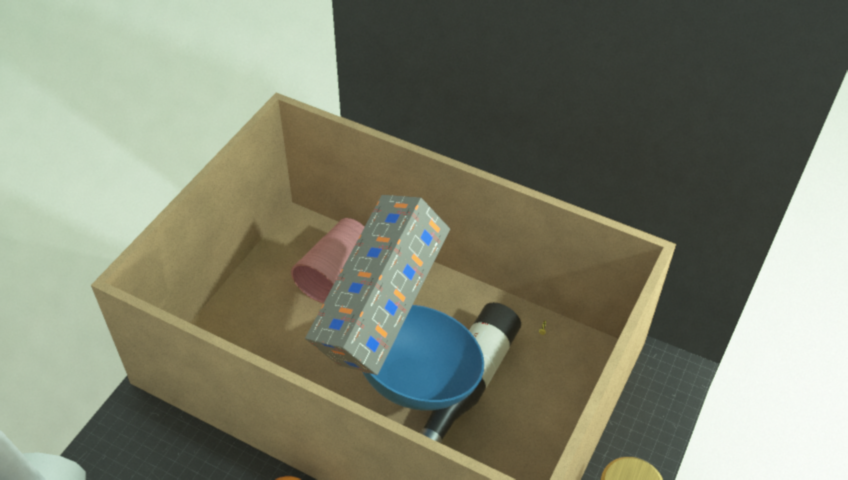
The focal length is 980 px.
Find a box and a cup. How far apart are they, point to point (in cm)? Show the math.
Box: at (378, 283), depth ≈ 116.1 cm
Cup: at (326, 260), depth ≈ 138.8 cm
Offset across the image ≈ 8.7 cm
Depth offset = 138.8 - 116.1 = 22.7 cm
Straight-line distance = √(offset across the image² + depth offset²) = √(8.7² + 22.7²) = 24.3 cm
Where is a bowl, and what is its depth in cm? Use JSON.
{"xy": [430, 362], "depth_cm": 130.1}
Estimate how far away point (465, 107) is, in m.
1.556
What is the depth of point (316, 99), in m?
2.656
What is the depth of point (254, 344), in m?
1.385
